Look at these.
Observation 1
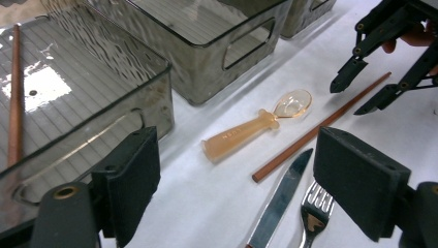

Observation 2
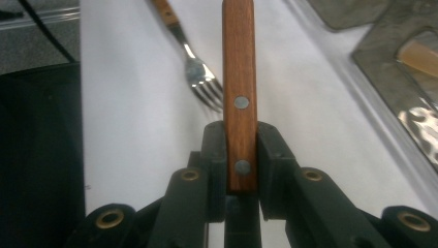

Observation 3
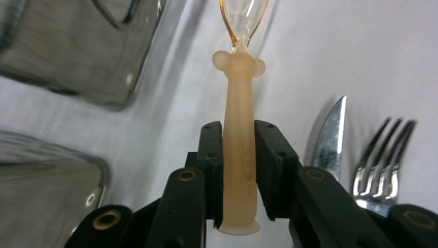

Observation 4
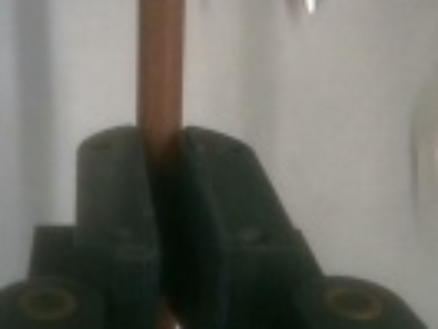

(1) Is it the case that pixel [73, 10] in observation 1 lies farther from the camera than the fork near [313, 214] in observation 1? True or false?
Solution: true
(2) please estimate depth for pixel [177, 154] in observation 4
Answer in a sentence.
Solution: The picture puts pixel [177, 154] in observation 4 at a depth of 9.2 centimeters.
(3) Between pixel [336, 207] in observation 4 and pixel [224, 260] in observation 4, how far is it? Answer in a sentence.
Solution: The estimated distance from pixel [336, 207] in observation 4 to pixel [224, 260] in observation 4 is 10.5 centimeters.
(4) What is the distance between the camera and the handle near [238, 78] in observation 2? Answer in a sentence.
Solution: The distance between the lens and the handle near [238, 78] in observation 2 is 8.2 centimeters.
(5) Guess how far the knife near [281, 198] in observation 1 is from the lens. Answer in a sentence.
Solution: The distance between the camera and the knife near [281, 198] in observation 1 comes out to 18.8 centimeters.
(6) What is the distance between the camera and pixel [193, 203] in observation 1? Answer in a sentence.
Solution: The camera sees pixel [193, 203] in observation 1 at a depth of 18.0 centimeters.
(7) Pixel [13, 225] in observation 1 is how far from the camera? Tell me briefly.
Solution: The depth of pixel [13, 225] in observation 1 is 12.9 centimeters.
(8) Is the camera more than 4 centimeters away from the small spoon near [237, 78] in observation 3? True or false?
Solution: true
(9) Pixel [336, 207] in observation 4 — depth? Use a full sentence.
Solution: The distance between the camera and pixel [336, 207] in observation 4 comes out to 17.3 centimeters.
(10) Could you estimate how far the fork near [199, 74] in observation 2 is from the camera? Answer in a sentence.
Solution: From the lens, the fork near [199, 74] in observation 2 is about 19.1 centimeters away.
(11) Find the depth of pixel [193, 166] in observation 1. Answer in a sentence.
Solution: The picture puts pixel [193, 166] in observation 1 at a depth of 19.9 centimeters.
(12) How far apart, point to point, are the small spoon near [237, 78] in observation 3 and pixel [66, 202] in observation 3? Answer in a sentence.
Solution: The distance of the small spoon near [237, 78] in observation 3 from pixel [66, 202] in observation 3 is about 8.8 centimeters.
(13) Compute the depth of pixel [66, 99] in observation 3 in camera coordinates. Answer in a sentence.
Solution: Along the camera's viewing axis, pixel [66, 99] in observation 3 is 13.0 centimeters out.
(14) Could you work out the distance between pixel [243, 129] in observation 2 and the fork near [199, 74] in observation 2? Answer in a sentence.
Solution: The straight-line distance between pixel [243, 129] in observation 2 and the fork near [199, 74] in observation 2 is 12.2 centimeters.
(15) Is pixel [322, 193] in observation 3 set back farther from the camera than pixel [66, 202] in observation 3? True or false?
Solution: false
